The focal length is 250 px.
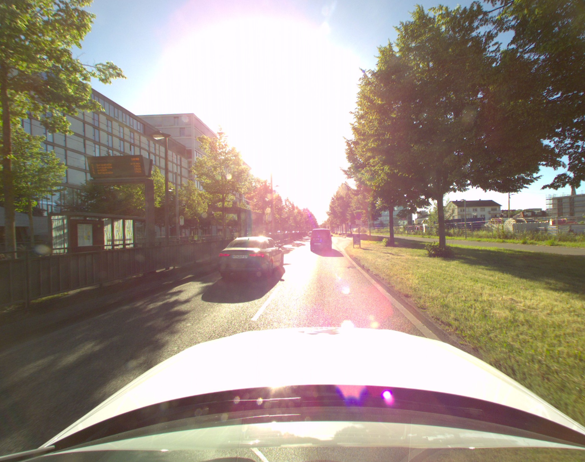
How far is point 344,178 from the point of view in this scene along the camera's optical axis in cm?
2528

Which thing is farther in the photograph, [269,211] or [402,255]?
[269,211]

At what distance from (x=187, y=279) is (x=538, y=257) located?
14383mm

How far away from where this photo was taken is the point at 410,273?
755 centimetres

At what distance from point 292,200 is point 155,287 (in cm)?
3857

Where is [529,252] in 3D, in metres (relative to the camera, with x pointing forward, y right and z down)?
(11.72, 12.02, 1.08)

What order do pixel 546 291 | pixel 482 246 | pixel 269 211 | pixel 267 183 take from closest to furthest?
pixel 546 291 < pixel 482 246 < pixel 267 183 < pixel 269 211

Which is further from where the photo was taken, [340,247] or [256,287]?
[340,247]

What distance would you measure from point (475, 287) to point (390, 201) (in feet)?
57.0

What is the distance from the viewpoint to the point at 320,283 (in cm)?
744

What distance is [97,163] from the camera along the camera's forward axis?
26.6 ft

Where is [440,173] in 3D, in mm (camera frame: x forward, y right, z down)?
(12135, 7500, -2861)

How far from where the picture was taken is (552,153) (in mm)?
6372

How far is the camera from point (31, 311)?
15.3 feet

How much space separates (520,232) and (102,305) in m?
31.1

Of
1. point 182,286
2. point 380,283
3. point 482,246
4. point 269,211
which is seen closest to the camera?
point 380,283

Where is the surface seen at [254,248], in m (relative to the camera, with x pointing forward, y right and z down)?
(8.04, -1.13, 0.55)

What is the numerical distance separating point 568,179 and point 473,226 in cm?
2435

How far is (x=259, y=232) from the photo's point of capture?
20845mm

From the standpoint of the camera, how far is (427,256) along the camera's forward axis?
1281 centimetres

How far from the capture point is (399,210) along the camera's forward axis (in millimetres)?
16853

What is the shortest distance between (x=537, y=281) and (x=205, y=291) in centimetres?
863

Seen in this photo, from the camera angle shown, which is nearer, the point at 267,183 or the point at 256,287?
the point at 256,287
